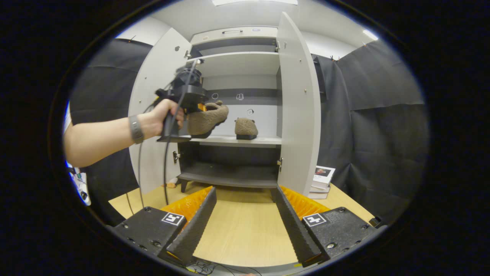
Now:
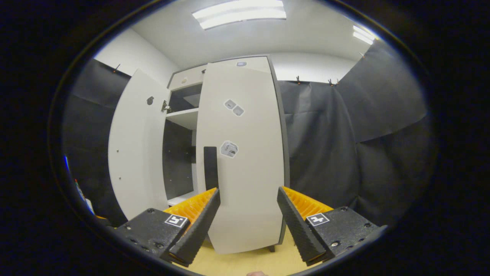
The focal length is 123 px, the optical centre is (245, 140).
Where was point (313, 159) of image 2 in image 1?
hidden
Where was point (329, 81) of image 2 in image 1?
[331, 57]
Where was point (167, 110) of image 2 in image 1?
[188, 57]
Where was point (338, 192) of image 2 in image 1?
[333, 153]
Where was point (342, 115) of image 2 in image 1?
[339, 85]
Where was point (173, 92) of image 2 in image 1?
[193, 46]
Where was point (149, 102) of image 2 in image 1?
[176, 49]
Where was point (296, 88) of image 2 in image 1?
hidden
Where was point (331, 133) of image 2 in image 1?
[328, 98]
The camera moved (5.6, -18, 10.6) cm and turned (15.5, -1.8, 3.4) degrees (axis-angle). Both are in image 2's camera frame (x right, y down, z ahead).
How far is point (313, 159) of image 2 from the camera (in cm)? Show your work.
In image 1: hidden, so can't triangulate
Estimated depth ≈ 85.5 cm
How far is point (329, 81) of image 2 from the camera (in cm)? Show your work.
In image 1: (331, 57)
Lens distortion: too large to triangulate
Estimated depth ≈ 97.9 cm
